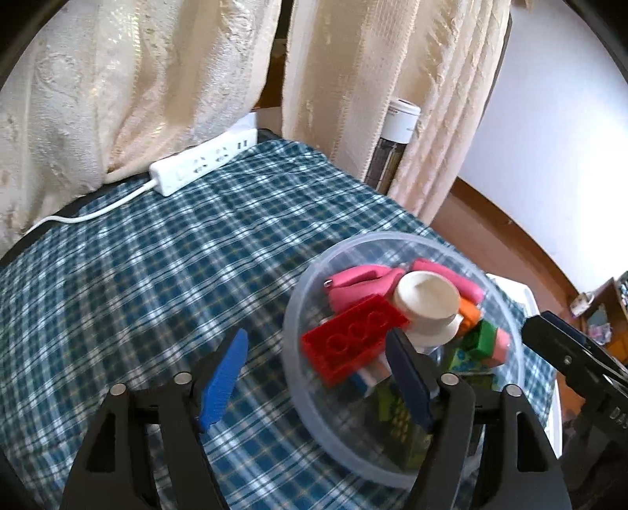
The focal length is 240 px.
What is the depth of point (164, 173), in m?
0.247
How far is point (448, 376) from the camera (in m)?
0.073
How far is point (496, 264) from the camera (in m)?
1.507
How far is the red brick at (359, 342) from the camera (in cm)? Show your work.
True span ~ 3.7 cm
Edges: (340, 313), (372, 362)
Apparent span = sqrt((372 - 340)**2 + (362 - 313)**2) = 59 px
Depth = focal length * true span / apparent span = 240 * 3.7 / 59 = 15.1 cm
